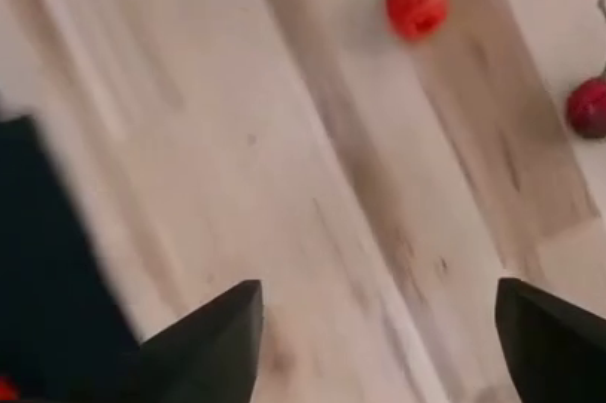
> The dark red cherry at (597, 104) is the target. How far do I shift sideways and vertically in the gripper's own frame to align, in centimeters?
Right 8.5 centimeters, up 3.2 centimeters
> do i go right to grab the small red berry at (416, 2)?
Yes
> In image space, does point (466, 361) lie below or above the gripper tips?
Below
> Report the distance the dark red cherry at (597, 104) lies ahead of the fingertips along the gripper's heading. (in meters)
About 0.087 meters
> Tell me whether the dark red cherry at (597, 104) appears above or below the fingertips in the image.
Above
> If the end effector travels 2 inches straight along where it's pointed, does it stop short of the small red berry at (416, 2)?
Yes
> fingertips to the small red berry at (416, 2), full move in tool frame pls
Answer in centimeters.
Right 1.7 centimeters, up 6.8 centimeters, forward 9.9 centimeters
